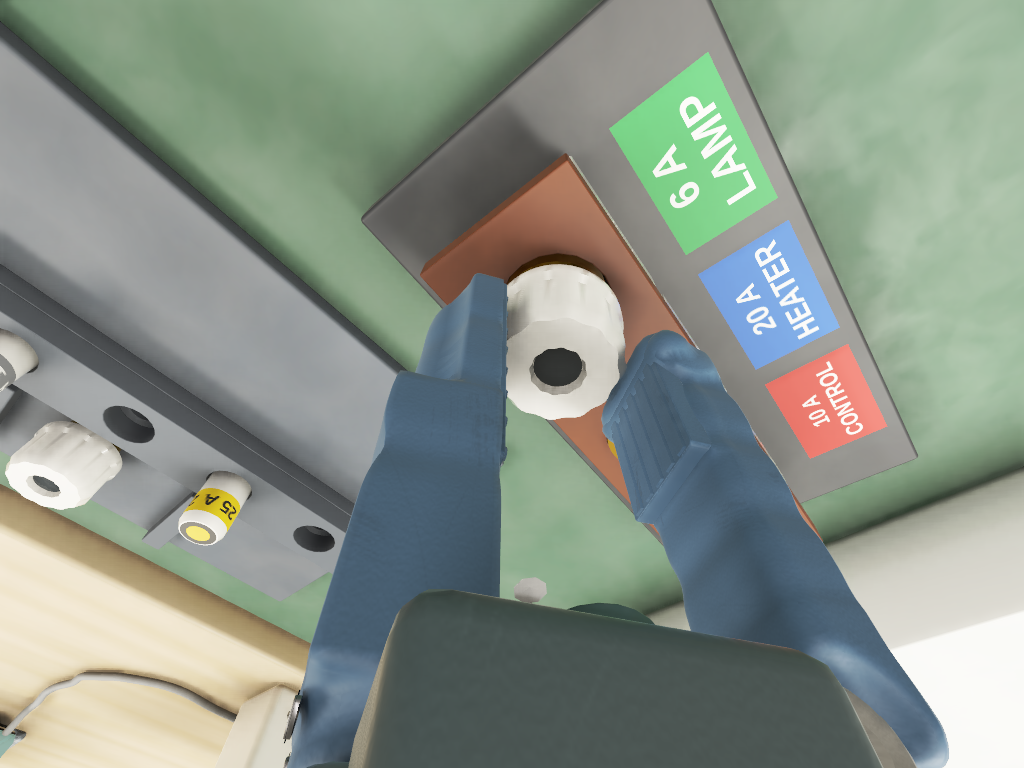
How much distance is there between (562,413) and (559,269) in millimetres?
42

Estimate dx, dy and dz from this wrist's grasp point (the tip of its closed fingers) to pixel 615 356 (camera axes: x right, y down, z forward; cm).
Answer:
(3.3, 0.8, -1.2)

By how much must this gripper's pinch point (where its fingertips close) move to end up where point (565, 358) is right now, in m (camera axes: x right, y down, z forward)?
(0.020, 0.009, -0.007)

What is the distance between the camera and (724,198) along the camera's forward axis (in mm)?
187

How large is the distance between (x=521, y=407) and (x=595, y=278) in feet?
0.142

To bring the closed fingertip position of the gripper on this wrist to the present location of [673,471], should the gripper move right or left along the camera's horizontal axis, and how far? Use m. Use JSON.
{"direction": "right", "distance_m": 0.041}

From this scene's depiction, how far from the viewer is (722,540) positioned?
0.102 m

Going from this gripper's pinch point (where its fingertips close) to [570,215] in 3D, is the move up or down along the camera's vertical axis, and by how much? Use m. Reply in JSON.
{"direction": "up", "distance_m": 0.035}

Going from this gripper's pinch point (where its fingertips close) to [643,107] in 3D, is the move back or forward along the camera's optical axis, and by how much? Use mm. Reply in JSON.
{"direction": "forward", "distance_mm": 22}

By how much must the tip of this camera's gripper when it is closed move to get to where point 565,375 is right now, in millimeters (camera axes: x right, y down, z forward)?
(20, 13, -4)

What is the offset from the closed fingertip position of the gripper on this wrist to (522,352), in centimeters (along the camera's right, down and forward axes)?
(0.8, 0.7, -1.1)

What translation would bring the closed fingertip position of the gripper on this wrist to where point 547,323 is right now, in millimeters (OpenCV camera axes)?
(14, 0, -16)

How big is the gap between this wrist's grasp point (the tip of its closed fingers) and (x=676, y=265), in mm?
93

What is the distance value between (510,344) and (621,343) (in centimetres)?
3.0

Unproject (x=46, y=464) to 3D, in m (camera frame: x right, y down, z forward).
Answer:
(-0.223, 0.039, 0.248)

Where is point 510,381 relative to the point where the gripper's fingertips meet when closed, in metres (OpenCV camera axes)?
(0.005, 0.015, -0.005)

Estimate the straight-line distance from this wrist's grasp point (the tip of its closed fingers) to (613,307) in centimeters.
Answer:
3.6

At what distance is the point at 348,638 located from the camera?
5.4cm

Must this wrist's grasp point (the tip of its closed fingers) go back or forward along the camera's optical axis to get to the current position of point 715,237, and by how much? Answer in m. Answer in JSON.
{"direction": "forward", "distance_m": 0.046}

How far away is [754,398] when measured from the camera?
0.781ft
